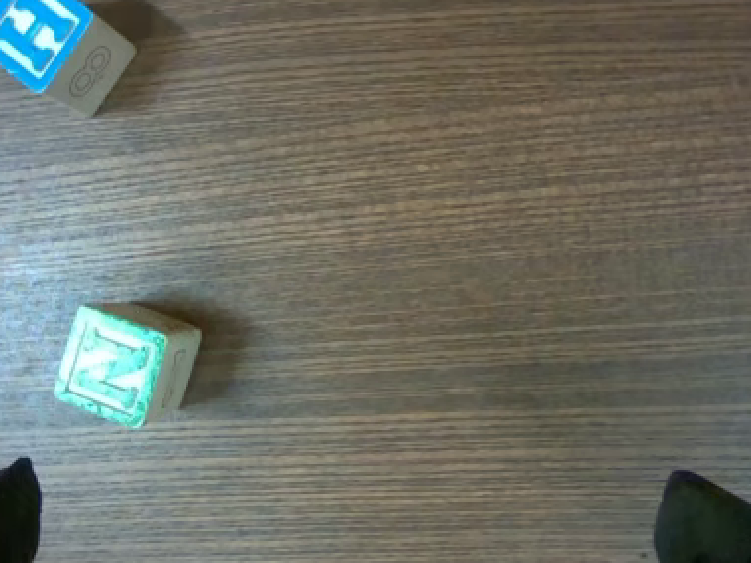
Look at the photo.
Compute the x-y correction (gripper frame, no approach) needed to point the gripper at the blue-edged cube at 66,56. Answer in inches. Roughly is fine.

left 3 inches and up 2 inches

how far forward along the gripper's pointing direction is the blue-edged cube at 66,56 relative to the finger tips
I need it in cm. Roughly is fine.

13 centimeters

